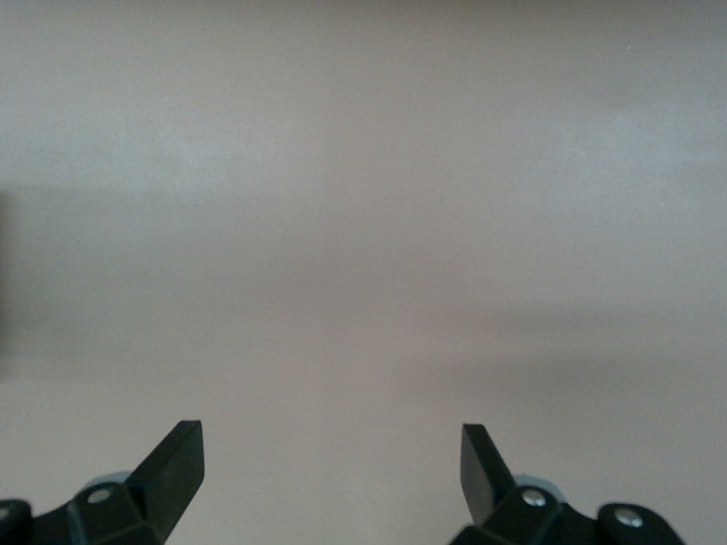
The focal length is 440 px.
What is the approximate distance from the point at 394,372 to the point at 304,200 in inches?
9.51

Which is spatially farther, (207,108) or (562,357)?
(562,357)

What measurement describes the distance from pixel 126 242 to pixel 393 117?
0.358 metres

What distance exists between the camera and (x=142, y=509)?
0.113 meters

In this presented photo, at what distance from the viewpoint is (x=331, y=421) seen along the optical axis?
0.562 metres

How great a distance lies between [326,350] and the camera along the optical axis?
21.71 inches

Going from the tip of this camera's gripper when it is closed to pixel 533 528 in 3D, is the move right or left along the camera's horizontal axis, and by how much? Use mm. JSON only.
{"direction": "right", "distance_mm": 47}

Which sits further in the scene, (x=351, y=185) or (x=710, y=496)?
(x=710, y=496)

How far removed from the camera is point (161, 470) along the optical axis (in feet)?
0.391

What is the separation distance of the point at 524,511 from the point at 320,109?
496 mm

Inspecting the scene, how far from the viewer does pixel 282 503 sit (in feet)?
1.886

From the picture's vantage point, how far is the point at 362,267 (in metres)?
0.540

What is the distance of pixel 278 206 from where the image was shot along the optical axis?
1.744 ft

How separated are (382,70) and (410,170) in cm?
12.1

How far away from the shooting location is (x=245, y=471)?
56.9 centimetres

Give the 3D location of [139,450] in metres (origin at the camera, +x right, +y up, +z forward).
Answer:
(-0.295, -0.228, 0.565)

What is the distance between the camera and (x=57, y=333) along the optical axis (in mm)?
547

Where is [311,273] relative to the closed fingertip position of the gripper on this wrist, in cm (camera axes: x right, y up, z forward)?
(-5.6, 6.1, 37.7)

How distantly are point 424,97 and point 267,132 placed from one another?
0.625ft

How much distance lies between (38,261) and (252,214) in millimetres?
274

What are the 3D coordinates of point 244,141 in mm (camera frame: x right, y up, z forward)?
(-145, 159, 522)

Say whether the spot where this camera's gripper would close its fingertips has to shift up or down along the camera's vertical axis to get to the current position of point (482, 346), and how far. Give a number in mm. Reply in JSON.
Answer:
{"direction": "down", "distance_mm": 32}

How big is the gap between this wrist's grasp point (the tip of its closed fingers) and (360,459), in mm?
443

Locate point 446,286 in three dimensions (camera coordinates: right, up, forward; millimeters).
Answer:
(99, -15, 543)
